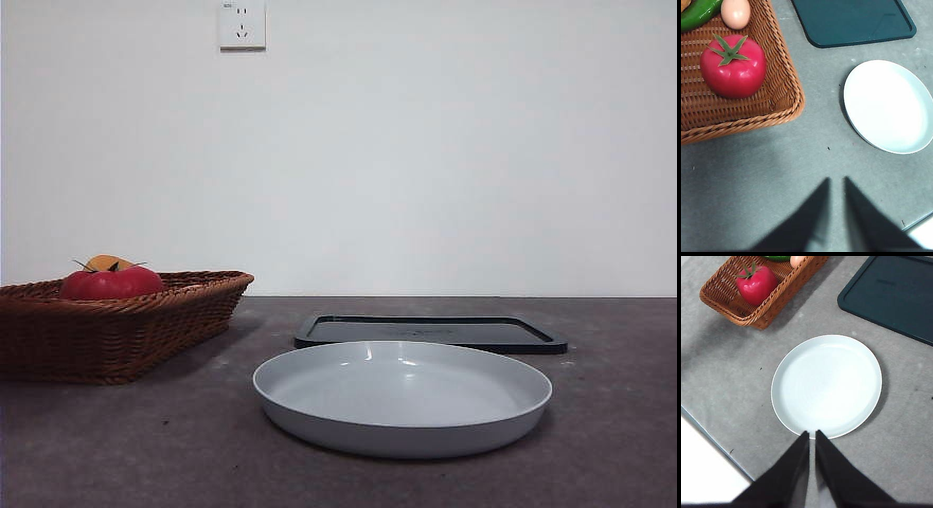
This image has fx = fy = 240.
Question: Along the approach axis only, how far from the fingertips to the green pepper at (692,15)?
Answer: Approximately 27.3 centimeters

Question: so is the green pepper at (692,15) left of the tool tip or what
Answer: Yes

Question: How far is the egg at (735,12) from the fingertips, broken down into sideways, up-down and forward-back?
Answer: Left by 15.3 centimeters, up by 10.5 centimeters, forward by 29.0 centimeters

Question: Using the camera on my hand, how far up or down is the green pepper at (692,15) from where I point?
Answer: Up by 10.0 centimeters

